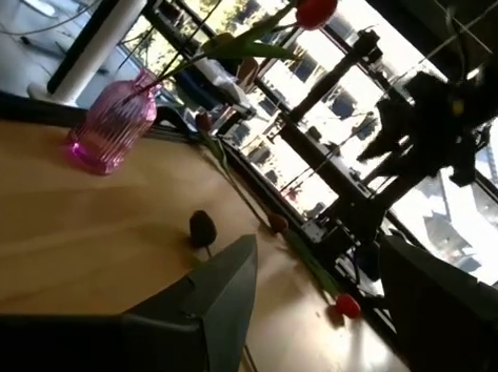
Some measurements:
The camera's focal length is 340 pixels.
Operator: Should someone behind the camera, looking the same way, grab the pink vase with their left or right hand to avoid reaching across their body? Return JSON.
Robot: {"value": "left"}
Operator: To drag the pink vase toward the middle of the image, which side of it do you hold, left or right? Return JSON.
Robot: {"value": "right"}
